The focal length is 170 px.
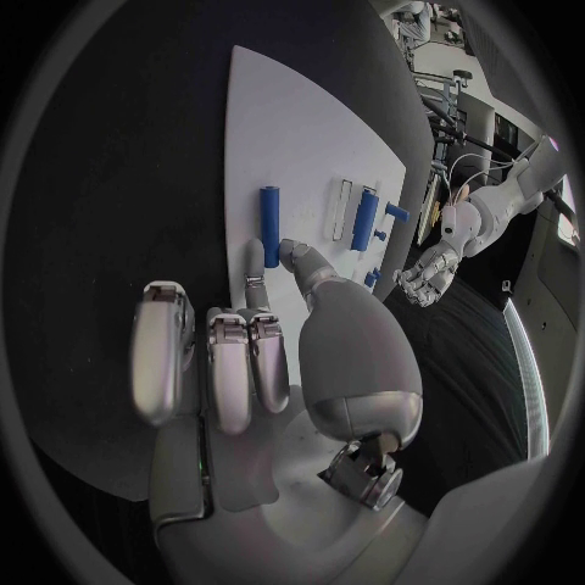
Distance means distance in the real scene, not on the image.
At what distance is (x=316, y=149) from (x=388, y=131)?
18.1 cm

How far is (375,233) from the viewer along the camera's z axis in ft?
0.83

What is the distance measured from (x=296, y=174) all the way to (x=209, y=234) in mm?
80

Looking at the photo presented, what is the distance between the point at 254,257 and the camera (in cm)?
11.9

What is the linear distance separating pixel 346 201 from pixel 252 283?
0.414 feet

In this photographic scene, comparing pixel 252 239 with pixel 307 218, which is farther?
pixel 307 218

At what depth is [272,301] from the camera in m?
0.17

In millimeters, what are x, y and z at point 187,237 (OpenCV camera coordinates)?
(-67, -29, 93)

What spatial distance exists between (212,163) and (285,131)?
0.190ft

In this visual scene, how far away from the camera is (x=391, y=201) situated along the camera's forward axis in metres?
0.26

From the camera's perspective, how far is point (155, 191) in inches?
2.75

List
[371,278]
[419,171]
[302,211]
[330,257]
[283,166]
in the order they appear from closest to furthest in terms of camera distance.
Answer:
[283,166]
[302,211]
[330,257]
[371,278]
[419,171]

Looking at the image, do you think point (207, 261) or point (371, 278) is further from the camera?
point (371, 278)

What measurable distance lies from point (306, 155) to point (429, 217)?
164.0cm

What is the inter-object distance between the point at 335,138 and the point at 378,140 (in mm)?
104

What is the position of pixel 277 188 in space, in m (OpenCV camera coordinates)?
(-0.008, -0.057, 0.103)

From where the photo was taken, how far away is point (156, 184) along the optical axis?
6.8 centimetres

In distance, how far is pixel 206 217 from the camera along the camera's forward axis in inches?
3.81

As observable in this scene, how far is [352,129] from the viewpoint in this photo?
0.14 metres

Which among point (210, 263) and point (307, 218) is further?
point (307, 218)

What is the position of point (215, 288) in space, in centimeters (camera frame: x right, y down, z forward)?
(-5.9, -0.3, 12.2)

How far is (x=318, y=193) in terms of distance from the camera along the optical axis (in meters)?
0.15

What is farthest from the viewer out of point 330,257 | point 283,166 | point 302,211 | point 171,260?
point 330,257
